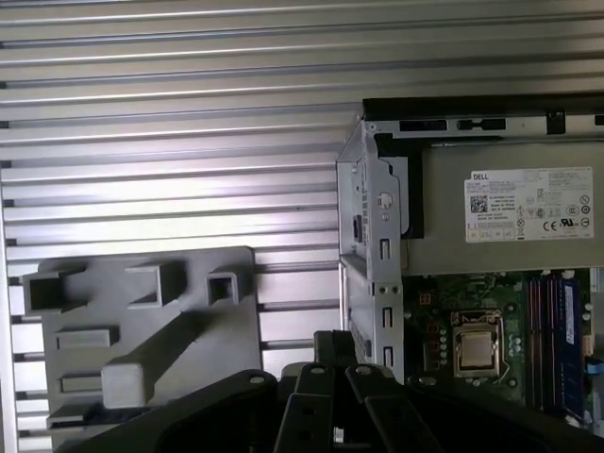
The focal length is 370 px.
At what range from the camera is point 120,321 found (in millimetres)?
372

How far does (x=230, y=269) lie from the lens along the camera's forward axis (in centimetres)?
36.8

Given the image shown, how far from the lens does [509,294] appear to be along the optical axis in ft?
1.204

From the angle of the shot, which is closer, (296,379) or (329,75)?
(296,379)

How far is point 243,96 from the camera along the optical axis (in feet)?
1.217

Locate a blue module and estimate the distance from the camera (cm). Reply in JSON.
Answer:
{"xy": [566, 340], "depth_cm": 34.8}

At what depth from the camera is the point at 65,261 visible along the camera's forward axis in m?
0.375

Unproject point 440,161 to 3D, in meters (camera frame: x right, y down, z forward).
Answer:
(0.082, -0.041, 0.220)

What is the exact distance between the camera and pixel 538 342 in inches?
14.22

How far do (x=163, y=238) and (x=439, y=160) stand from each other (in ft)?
0.906

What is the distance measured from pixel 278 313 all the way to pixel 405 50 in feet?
0.957

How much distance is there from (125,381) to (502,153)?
0.892 ft

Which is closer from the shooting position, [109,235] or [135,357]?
[135,357]

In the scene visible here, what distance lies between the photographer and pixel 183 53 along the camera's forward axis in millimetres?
370

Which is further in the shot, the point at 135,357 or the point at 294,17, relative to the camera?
the point at 294,17

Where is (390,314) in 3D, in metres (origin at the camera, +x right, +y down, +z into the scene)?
(0.049, 0.047, 0.207)

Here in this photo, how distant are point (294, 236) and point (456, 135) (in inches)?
7.88

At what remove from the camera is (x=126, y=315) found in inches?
14.63
